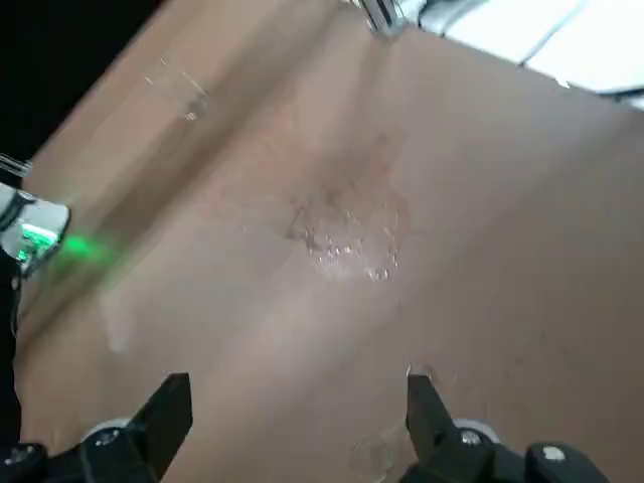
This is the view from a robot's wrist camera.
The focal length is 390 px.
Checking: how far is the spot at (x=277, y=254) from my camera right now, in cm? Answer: approx. 65.3 cm
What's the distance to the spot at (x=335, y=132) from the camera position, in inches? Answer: approx. 27.5 in
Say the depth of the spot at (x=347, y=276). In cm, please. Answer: approx. 56.1 cm
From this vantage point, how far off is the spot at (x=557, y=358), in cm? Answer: approx. 38.7 cm
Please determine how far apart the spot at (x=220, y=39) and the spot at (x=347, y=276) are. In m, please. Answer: approx. 0.912 m
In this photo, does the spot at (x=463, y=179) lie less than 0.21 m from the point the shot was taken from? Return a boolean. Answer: false
